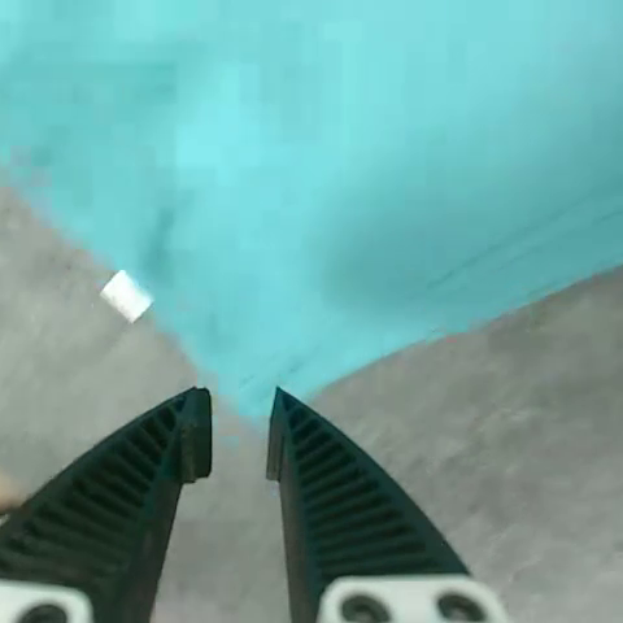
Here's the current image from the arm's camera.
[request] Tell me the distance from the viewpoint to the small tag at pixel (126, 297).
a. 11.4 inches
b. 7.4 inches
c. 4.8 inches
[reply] b. 7.4 inches
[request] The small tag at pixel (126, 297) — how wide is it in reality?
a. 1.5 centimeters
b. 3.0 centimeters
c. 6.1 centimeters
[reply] a. 1.5 centimeters
